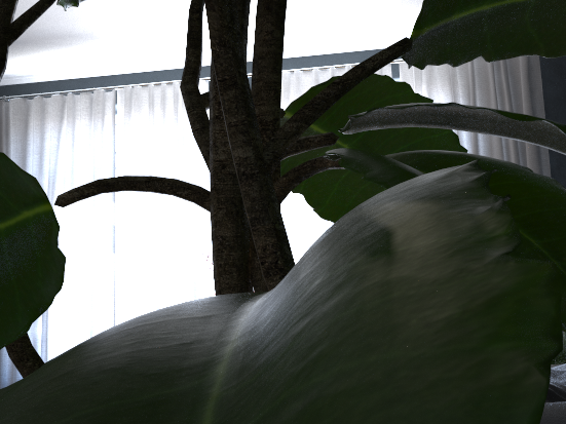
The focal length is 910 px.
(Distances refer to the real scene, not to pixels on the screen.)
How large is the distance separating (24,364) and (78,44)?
6.05 metres

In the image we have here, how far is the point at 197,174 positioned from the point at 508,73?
2197 mm

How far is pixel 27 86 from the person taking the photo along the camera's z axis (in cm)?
687

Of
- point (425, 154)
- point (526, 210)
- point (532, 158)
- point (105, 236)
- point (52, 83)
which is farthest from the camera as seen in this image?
point (52, 83)

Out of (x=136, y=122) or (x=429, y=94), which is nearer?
(x=429, y=94)

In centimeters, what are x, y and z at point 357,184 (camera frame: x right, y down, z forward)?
(5, -2, 63)

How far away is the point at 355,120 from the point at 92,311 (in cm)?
604

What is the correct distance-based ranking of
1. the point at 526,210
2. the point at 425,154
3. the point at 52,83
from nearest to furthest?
1. the point at 526,210
2. the point at 425,154
3. the point at 52,83

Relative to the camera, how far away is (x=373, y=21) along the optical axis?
5.96 metres

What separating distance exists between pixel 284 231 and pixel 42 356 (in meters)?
6.21

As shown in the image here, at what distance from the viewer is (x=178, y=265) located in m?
6.14

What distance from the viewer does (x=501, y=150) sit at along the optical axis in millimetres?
5794

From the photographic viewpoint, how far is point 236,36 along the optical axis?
0.35 meters

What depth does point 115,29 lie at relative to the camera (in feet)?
19.7

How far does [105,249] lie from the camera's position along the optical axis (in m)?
6.36

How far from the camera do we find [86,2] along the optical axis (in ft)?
18.3

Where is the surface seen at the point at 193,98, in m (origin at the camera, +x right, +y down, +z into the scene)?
(-0.04, -0.06, 0.46)

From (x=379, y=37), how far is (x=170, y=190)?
6.01m

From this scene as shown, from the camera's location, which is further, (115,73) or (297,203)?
(115,73)

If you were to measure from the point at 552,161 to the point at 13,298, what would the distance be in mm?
5858

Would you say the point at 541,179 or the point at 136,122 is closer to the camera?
the point at 541,179

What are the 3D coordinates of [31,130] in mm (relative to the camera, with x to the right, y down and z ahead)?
(-1790, -584, 6644)

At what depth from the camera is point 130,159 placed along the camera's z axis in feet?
21.0
